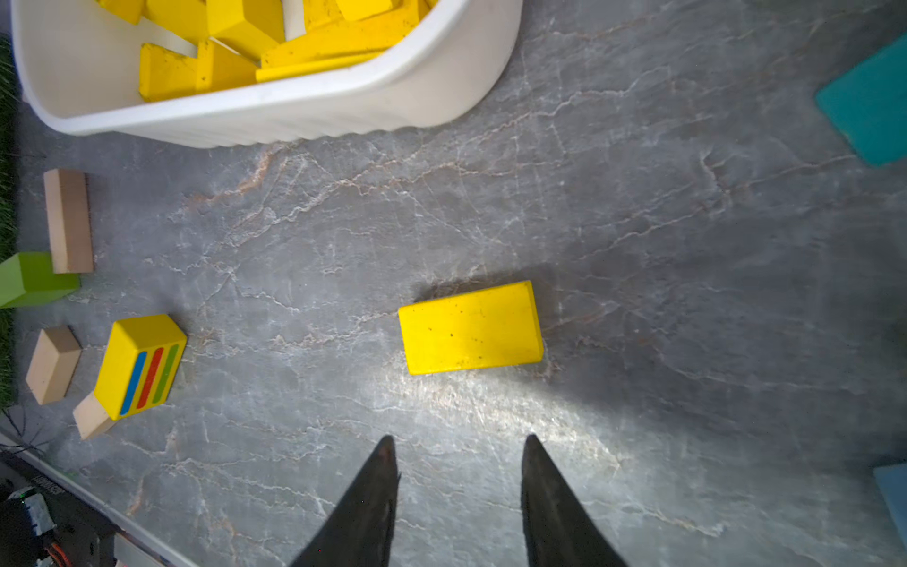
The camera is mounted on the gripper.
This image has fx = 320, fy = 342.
Question: the striped yellow block located at (143,366) less than 50 centimetres from the end effector fingertips
Answer yes or no.
Answer: yes

